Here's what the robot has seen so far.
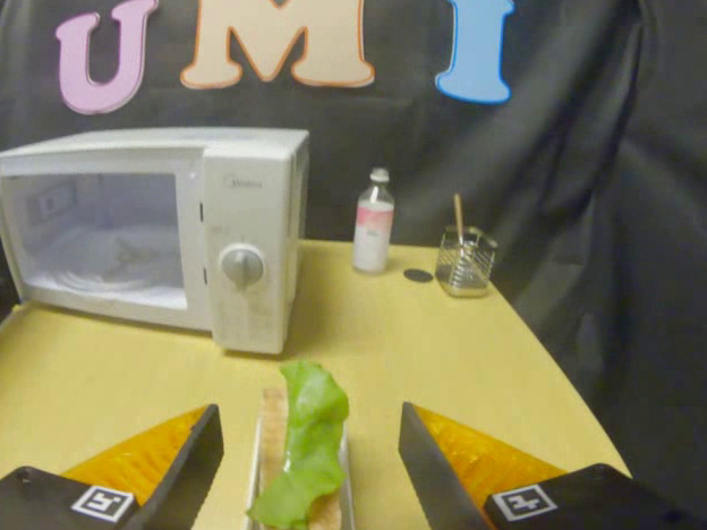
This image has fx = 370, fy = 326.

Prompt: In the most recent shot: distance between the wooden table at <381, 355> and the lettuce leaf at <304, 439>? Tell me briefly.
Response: That's roughly 0.284 m.

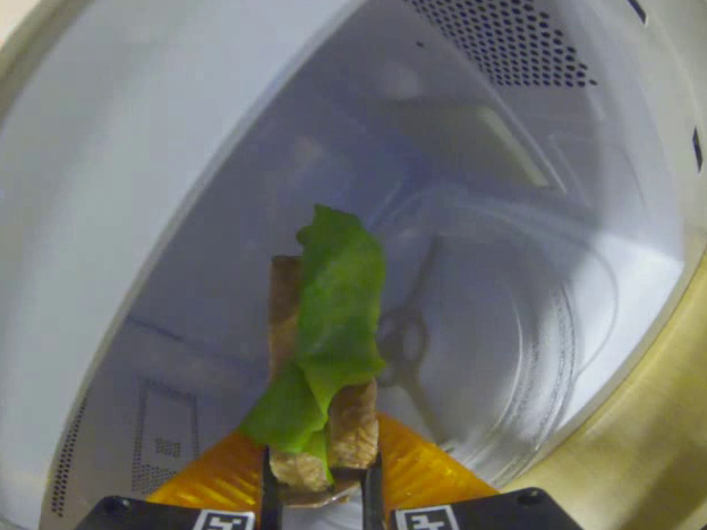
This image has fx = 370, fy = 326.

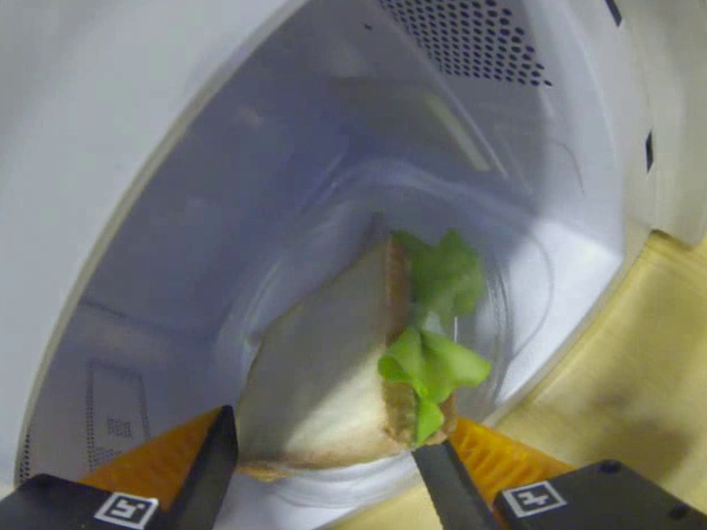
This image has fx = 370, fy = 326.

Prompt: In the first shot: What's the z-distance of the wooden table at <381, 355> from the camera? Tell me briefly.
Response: I'd say 0.450 m.

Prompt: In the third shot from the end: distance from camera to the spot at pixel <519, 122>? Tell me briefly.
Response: That's 0.651 m.

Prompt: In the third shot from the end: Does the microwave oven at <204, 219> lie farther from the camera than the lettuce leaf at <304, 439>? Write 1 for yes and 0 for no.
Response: 1

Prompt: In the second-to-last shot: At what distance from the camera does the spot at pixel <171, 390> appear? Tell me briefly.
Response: Roughly 0.237 m.

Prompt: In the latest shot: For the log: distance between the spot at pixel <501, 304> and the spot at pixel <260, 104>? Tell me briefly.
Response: roughly 0.223 m

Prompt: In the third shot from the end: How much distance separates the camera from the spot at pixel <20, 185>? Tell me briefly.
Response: The spot at pixel <20, 185> sits about 0.319 m away.

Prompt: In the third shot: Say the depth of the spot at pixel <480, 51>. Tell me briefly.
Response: Estimated at 0.089 m.

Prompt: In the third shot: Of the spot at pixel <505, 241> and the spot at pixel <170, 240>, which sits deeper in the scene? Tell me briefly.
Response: Farther: the spot at pixel <170, 240>

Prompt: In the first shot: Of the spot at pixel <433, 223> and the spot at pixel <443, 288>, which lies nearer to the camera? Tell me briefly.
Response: That's the spot at pixel <443, 288>.

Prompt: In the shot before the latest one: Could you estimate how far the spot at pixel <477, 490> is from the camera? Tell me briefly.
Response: The depth is 0.076 m.

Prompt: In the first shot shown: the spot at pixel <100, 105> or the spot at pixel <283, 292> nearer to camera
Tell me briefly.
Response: The closer one is the spot at pixel <283, 292>.

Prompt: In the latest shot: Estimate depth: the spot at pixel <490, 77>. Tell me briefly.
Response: I'd estimate 0.101 m.

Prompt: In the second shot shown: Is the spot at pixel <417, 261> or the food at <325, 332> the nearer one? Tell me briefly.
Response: I'd say the food at <325, 332>.

